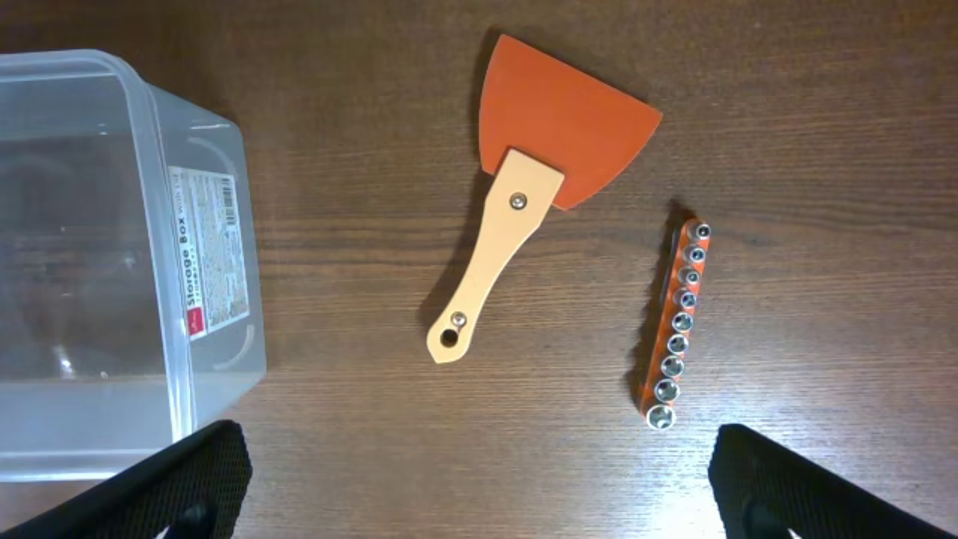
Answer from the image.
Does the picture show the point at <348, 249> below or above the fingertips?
The point at <348, 249> appears above the fingertips in the picture.
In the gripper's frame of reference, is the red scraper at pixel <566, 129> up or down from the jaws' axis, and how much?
Shift 2.9 centimetres up.
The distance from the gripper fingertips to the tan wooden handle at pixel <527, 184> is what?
19.6 centimetres, roughly.
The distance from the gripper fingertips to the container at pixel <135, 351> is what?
31.8 centimetres, roughly.
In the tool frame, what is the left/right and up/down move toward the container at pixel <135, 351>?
Move the gripper 22.6 centimetres left and 11.1 centimetres down.
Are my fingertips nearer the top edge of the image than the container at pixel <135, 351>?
No.
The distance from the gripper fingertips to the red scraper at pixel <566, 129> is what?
21.3 centimetres, roughly.
